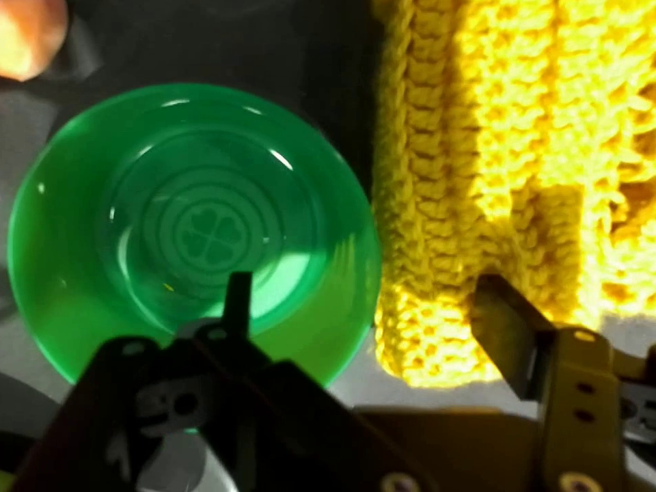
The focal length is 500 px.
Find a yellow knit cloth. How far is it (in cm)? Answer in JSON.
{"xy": [508, 150], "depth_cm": 15.0}
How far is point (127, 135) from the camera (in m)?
0.178
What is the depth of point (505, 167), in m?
0.152
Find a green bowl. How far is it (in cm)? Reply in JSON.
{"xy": [193, 177], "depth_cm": 19.2}
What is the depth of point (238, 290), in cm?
14.4
